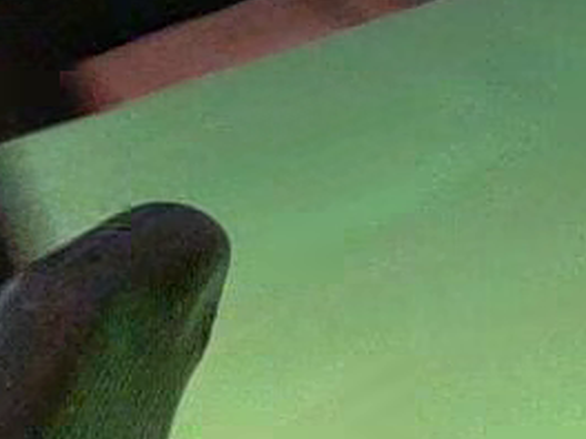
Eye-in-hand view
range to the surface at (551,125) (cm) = 50
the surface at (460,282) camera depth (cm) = 41
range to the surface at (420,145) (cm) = 51
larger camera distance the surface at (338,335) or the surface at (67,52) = surface at (67,52)
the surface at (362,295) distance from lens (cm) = 42
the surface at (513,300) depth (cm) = 40
